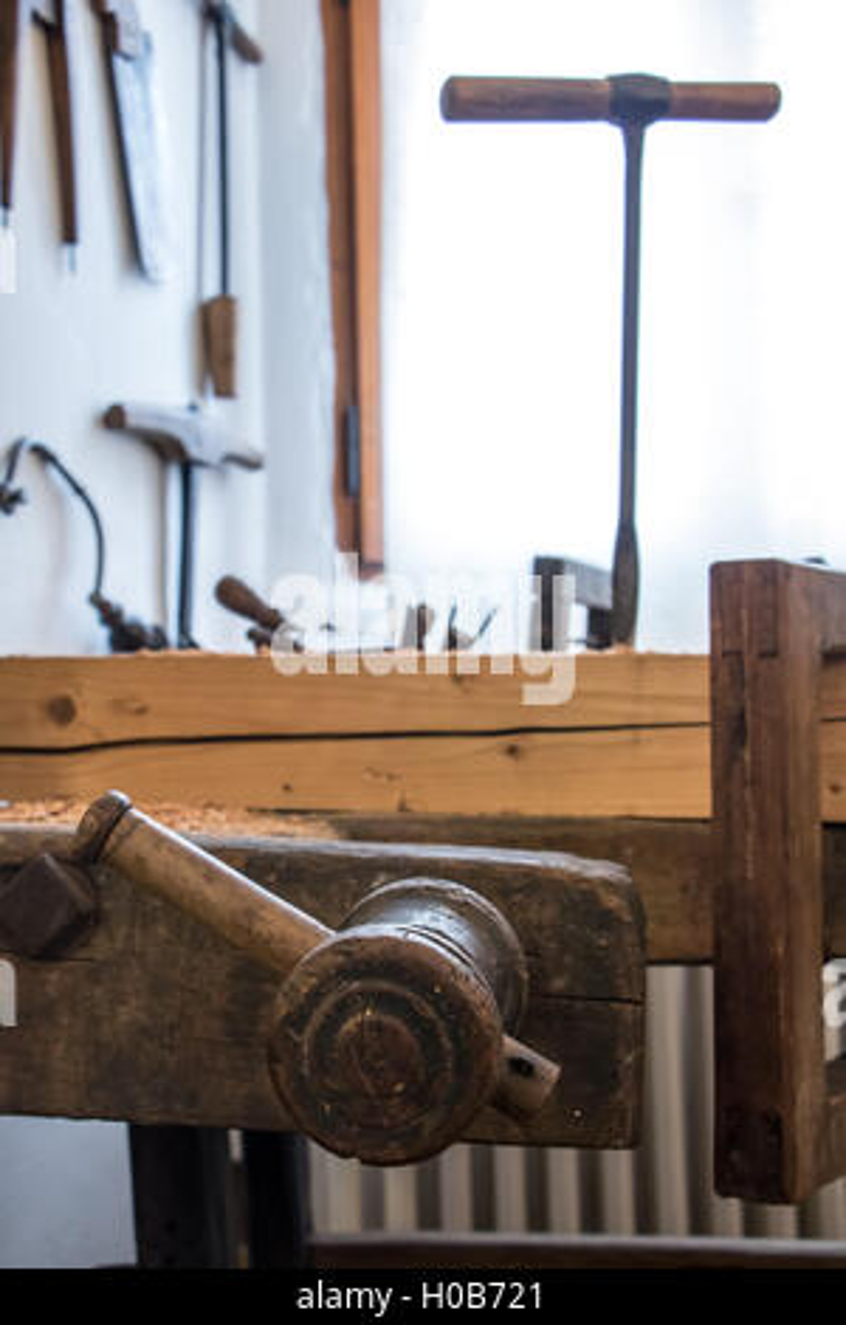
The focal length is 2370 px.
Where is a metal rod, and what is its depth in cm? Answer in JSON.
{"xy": [630, 396], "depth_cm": 218.7}
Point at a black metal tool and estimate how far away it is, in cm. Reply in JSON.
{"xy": [630, 119], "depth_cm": 223.5}
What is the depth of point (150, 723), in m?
1.966
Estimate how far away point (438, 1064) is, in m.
1.382
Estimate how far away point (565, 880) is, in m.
1.591
